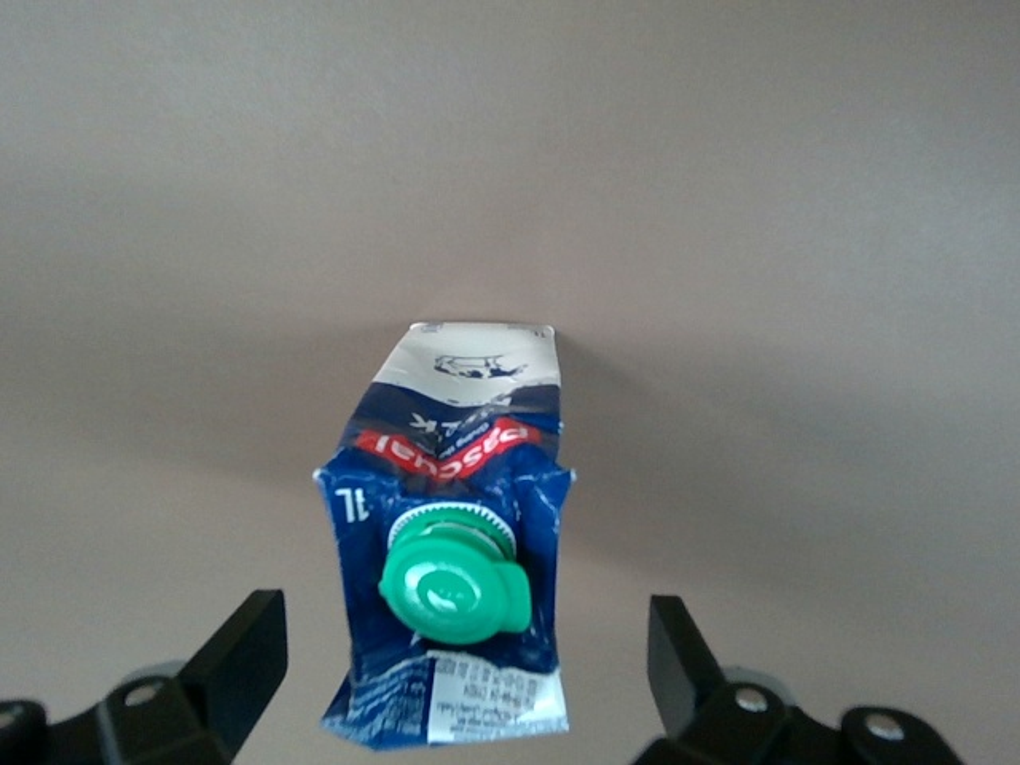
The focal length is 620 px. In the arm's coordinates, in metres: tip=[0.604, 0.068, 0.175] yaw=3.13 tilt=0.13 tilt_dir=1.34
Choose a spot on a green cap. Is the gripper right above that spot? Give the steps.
Green cap: at (455, 587)
Going straight down, the gripper lands at: (473, 609)
Offset right in the image ~ -0.002 m
Offset up in the image ~ 0.020 m
Image right, in the arm's axes = (cos(yaw), sin(yaw)) = (cos(3.13), sin(3.13)) = (-1.000, 0.012)
Image up, in the arm's axes = (-sin(yaw), cos(yaw)) = (-0.012, -1.000)
Move = offset right * image right + offset up * image up = -0.002 * (-1.000, 0.012) + 0.020 * (-0.012, -1.000) = (0.002, -0.020) m
Target = tip + move = (0.604, 0.068) + (0.002, -0.020) = (0.606, 0.048) m
Length of the move = sqrt(0.002**2 + (-0.020)**2) = 0.02010 m
Lined up (within 0.02 m)? 0.02010 >= 0.02, so no
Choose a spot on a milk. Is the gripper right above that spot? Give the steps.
Milk: at (455, 526)
Going straight down, the gripper lands at: (473, 609)
Offset right in the image ~ -0.002 m
Offset up in the image ~ 0.033 m
Image right, in the arm's axes = (cos(yaw), sin(yaw)) = (cos(3.13), sin(3.13)) = (-1.000, 0.012)
Image up, in the arm's axes = (-sin(yaw), cos(yaw)) = (-0.012, -1.000)
Move = offset right * image right + offset up * image up = -0.002 * (-1.000, 0.012) + 0.033 * (-0.012, -1.000) = (0.002, -0.033) m
Target = tip + move = (0.604, 0.068) + (0.002, -0.033) = (0.606, 0.035) m
Length of the move = sqrt(0.002**2 + (-0.033)**2) = 0.033 m
Lined up (within 0.02 m)? 0.033 >= 0.02, so no
